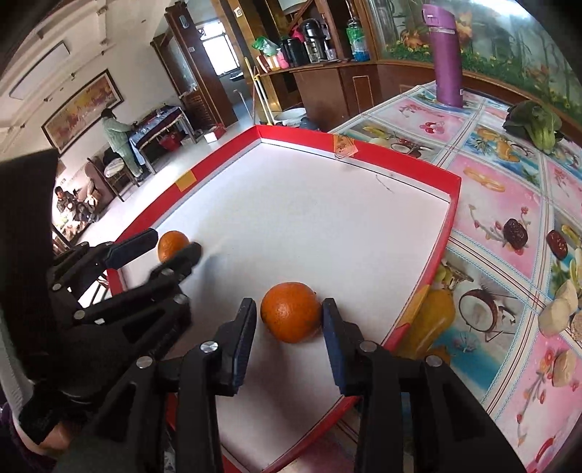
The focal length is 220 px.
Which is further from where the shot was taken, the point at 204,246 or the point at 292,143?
the point at 292,143

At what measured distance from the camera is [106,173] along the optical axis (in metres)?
2.408

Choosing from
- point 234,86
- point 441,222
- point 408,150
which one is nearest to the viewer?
point 441,222

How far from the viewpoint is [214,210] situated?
22.1 cm

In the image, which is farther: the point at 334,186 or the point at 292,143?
the point at 292,143

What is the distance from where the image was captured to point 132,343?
71mm

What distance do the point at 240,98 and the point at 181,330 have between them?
15.120ft

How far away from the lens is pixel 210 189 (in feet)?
0.821

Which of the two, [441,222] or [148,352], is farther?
[441,222]

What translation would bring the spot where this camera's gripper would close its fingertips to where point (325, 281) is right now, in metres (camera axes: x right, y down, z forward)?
(0.023, -0.013, 0.015)

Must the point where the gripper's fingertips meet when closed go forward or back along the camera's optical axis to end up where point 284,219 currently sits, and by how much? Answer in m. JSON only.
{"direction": "forward", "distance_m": 0.060}

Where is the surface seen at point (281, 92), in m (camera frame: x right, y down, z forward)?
(-0.061, -1.391, 1.696)

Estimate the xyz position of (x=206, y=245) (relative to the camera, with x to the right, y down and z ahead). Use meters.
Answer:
(-0.074, 0.000, 0.192)

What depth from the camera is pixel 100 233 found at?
2.325m

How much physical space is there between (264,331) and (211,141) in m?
3.366

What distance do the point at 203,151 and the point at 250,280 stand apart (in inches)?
122.90

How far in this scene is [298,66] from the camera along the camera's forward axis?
1.192m

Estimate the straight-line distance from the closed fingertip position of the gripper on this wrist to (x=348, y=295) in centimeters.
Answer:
3.7

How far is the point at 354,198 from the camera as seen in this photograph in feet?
0.610

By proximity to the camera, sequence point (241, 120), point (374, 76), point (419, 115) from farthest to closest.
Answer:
point (241, 120) > point (374, 76) > point (419, 115)

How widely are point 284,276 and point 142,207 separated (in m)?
2.770

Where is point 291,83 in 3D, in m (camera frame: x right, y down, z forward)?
(0.032, -1.507, 1.683)

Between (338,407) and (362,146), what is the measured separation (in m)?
0.211

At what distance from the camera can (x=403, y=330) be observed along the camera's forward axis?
0.091m

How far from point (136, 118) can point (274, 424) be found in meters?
5.124

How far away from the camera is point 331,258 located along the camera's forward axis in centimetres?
15.4

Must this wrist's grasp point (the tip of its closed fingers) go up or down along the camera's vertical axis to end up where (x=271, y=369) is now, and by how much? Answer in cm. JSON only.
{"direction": "down", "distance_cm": 3.5}
